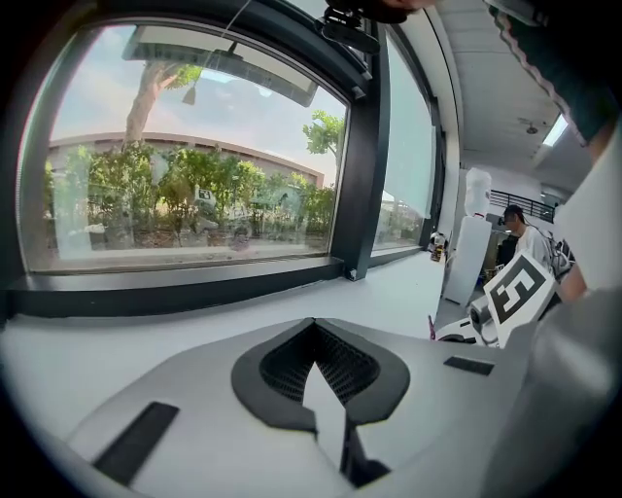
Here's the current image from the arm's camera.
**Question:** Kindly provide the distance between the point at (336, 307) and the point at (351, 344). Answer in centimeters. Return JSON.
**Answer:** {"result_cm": 26.5}

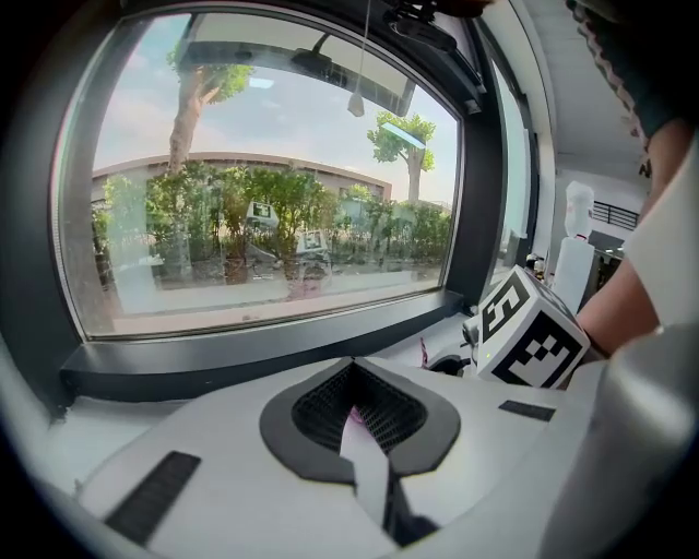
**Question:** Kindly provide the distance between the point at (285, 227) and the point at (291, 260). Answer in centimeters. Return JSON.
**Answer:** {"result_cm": 5.2}

